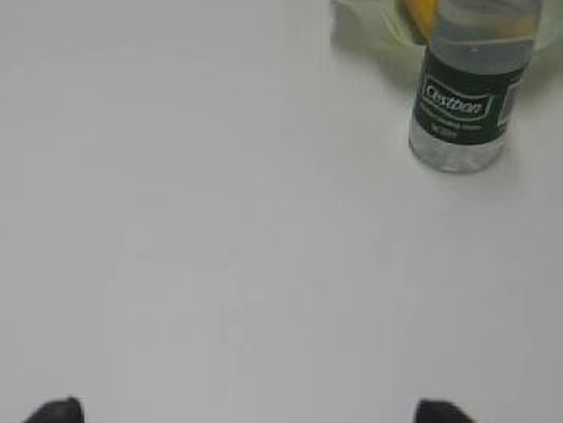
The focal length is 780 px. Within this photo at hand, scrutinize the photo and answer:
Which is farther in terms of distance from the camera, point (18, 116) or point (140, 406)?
point (18, 116)

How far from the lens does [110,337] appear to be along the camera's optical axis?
1.331 ft

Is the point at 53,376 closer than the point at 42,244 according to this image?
Yes

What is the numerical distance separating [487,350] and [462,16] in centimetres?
17.9

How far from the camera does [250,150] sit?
0.513m

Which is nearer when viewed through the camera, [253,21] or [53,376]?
[53,376]

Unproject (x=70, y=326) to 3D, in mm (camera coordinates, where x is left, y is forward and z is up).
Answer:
(113, 410, -62)

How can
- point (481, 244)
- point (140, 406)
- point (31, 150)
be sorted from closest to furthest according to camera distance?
point (140, 406) → point (481, 244) → point (31, 150)

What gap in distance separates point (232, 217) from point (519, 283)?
0.167 meters

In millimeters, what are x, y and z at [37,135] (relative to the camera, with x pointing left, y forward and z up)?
(163, 516, 51)

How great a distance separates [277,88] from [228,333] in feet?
0.700

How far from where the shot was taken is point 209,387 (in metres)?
0.388

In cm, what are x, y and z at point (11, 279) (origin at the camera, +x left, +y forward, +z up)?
(15.2, 43.0, -3.8)

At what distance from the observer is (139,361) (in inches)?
15.61

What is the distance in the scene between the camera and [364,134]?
0.528 metres

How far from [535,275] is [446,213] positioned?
63 millimetres

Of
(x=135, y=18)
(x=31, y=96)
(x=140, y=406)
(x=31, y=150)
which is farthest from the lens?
(x=135, y=18)

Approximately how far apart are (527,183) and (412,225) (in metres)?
0.083

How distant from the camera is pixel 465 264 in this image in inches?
17.77

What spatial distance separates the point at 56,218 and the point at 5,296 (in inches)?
2.47

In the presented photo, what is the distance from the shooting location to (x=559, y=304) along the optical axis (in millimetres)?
434

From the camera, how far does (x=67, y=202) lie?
1.556 ft

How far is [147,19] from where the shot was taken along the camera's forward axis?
2.014 ft
